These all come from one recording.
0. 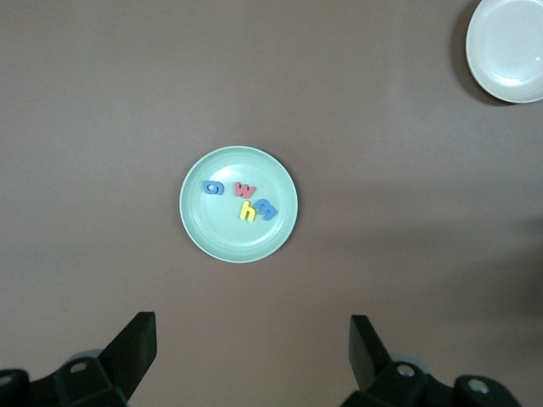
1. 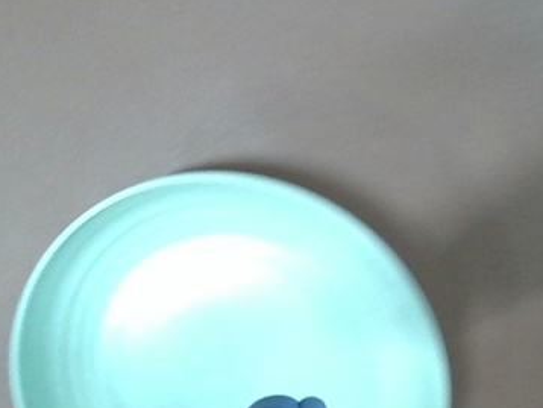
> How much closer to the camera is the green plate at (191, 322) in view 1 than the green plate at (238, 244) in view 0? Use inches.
11.9 inches
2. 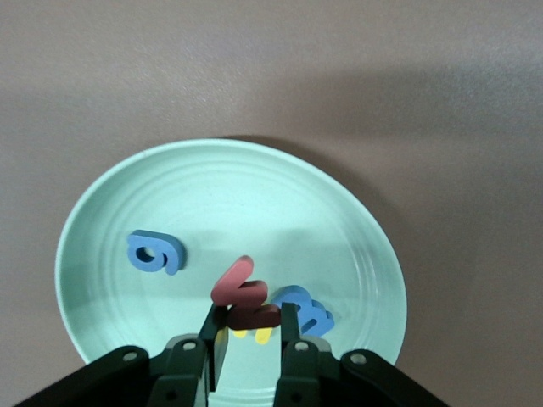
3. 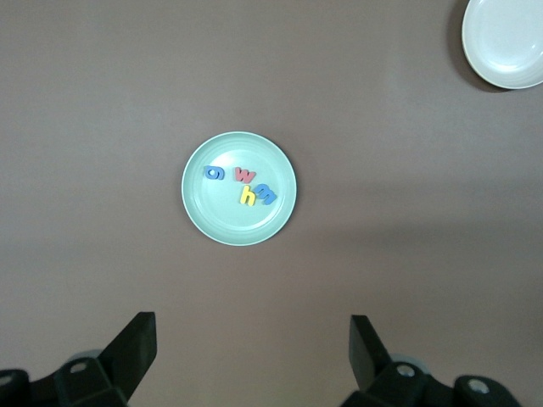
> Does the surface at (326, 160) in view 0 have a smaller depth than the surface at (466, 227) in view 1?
No
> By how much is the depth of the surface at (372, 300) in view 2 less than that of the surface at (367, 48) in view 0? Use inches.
14.5 inches
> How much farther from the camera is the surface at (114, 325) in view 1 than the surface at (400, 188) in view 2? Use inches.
4.2 inches
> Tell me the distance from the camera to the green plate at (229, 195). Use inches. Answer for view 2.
7.3 inches
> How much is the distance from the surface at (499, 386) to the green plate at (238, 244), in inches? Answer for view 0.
19.8 inches
